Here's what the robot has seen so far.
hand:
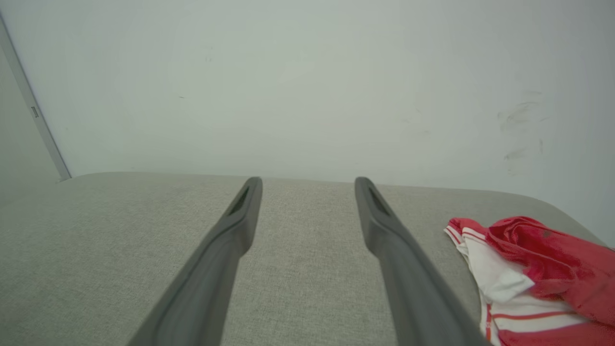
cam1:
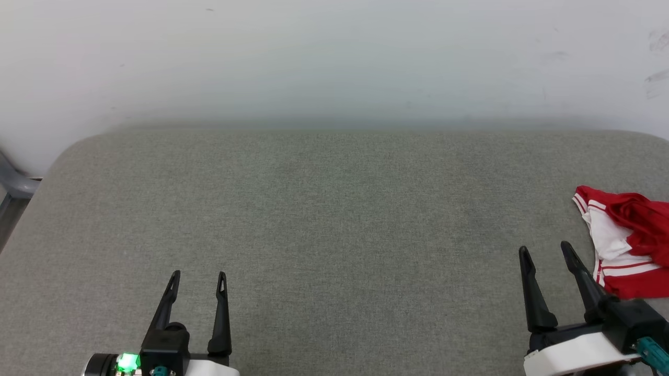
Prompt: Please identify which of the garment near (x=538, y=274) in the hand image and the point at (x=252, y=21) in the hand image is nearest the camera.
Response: The garment near (x=538, y=274) in the hand image

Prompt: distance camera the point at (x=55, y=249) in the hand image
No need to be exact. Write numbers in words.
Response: Thirty-one centimetres

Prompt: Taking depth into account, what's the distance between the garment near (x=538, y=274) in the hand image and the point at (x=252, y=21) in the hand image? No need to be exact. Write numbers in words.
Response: Sixty-five centimetres

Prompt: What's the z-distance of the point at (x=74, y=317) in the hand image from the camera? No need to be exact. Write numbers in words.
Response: Twenty-two centimetres

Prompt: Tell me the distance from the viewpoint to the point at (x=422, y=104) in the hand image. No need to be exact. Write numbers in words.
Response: Fifty-three centimetres

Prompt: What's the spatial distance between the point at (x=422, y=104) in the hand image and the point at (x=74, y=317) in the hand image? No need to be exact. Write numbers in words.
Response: Sixty-six centimetres

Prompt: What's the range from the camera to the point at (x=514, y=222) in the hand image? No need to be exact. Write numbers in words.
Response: Twenty-four centimetres

